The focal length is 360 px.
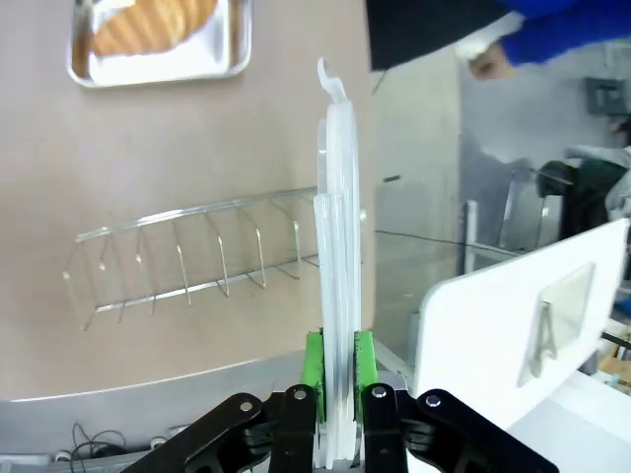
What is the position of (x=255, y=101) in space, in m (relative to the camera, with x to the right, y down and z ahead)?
(-0.058, -0.162, 0.375)

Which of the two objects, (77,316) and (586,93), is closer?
(77,316)

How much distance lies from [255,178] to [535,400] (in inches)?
37.45

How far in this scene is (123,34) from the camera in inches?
11.69

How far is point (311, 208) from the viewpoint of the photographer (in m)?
0.422

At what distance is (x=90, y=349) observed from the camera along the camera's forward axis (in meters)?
0.378

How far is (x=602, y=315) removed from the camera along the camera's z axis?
0.877 m

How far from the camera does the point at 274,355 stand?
450 mm

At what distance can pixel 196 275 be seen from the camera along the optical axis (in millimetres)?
399

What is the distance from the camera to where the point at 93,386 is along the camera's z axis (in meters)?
0.387

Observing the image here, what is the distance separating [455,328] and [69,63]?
660 mm

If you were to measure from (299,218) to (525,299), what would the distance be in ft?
1.616

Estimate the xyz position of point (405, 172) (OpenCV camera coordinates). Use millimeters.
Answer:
(397, -306, 1408)

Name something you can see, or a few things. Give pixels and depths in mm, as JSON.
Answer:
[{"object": "tin", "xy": [192, 61], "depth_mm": 341}]

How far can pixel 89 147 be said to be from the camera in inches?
13.07

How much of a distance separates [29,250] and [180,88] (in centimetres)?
25.9

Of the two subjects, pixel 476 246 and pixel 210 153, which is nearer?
pixel 210 153
